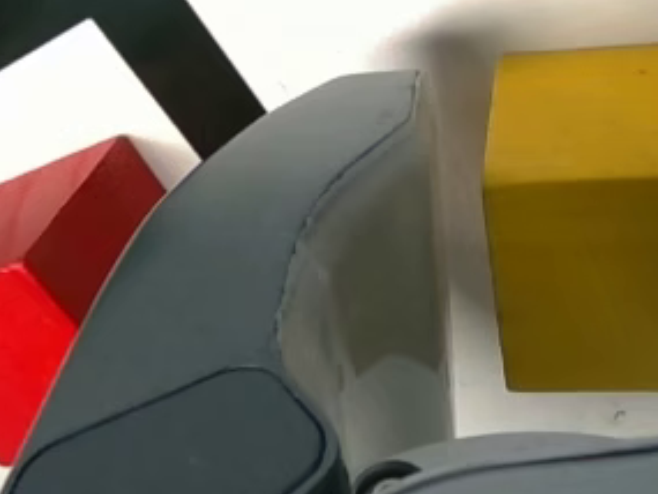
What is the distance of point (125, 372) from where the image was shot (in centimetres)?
8.0

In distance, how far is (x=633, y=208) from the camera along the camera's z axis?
0.365 feet

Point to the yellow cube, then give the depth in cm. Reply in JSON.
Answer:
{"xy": [638, 213], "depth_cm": 11.1}

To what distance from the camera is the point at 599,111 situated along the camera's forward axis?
125 millimetres

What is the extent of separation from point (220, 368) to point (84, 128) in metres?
0.114

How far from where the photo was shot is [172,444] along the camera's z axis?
0.073 meters

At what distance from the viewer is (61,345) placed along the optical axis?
0.517 ft

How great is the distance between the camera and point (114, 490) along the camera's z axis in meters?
0.071

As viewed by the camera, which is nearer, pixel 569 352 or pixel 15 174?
pixel 569 352

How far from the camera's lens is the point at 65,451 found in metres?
0.075

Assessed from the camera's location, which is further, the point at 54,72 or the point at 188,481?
the point at 54,72

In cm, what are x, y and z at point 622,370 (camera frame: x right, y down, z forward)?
(4.1, 1.7, 12.5)

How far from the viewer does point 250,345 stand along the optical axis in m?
0.079

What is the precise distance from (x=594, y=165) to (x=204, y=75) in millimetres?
81

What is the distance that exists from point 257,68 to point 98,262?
44mm

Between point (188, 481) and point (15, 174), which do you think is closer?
point (188, 481)

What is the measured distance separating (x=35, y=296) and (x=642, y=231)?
9.6cm

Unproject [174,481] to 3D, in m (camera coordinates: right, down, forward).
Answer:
(-0.011, 0.017, 0.070)
